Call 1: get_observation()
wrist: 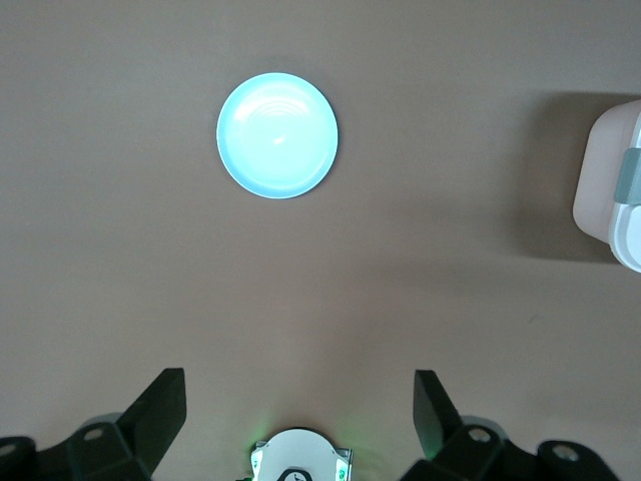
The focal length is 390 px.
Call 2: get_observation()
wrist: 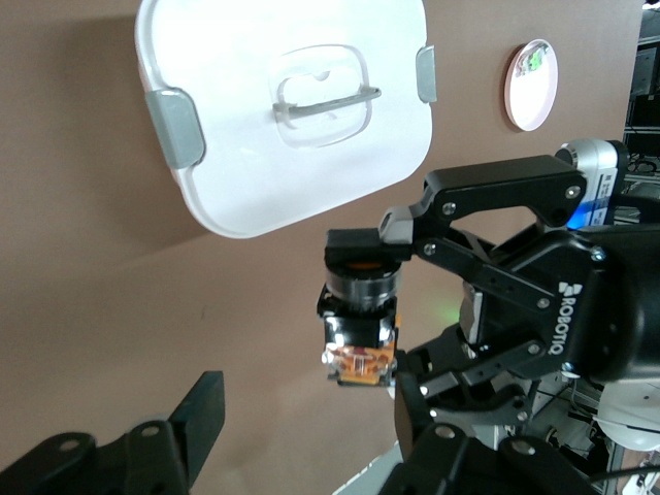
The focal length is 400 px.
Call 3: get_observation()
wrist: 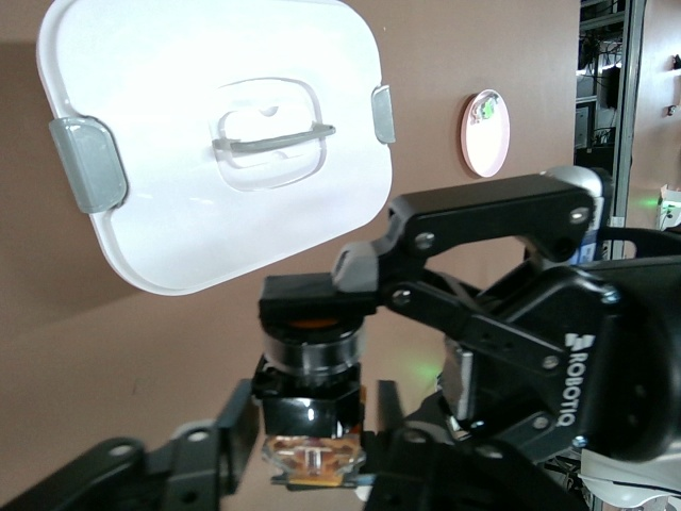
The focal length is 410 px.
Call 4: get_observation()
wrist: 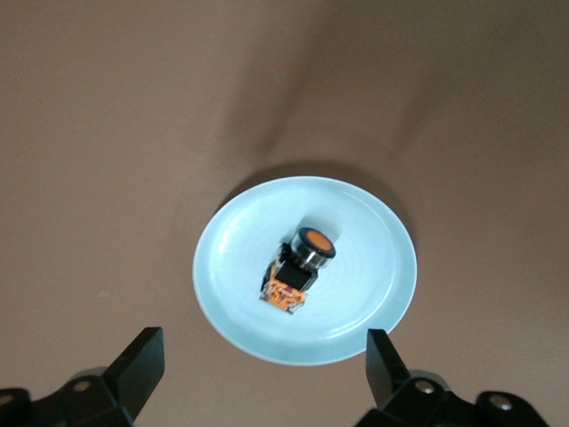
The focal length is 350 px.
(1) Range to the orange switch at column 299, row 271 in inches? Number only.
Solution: 10.5
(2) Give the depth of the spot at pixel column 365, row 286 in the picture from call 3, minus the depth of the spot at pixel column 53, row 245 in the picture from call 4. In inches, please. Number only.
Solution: -6.8
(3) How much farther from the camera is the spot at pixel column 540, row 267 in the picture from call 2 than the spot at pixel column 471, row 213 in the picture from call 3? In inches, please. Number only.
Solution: 2.0
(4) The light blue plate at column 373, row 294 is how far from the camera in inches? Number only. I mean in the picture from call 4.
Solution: 12.0
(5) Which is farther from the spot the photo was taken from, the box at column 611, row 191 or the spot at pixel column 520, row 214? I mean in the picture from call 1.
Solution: spot at pixel column 520, row 214
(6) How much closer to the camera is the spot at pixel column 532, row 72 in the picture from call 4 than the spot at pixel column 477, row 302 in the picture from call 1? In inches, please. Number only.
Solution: 16.8
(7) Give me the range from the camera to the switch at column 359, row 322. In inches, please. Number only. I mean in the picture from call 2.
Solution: 6.9
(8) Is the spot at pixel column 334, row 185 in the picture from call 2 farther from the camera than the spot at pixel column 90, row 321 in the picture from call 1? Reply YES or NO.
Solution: NO
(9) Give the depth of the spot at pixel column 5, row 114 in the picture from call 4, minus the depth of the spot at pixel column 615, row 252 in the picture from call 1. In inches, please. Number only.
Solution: -9.0
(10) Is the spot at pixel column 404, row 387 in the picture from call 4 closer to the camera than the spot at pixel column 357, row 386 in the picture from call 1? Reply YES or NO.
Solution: YES
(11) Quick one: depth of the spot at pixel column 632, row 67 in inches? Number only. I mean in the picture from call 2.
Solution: 44.8
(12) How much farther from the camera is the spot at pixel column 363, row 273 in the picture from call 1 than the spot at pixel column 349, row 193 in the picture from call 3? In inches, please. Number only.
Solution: 7.8
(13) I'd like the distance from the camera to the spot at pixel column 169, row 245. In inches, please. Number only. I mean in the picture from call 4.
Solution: 11.7
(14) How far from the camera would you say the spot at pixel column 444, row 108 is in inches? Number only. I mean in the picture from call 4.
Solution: 9.7
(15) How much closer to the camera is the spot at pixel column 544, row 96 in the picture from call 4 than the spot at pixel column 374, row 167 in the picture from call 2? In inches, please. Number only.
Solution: 9.3
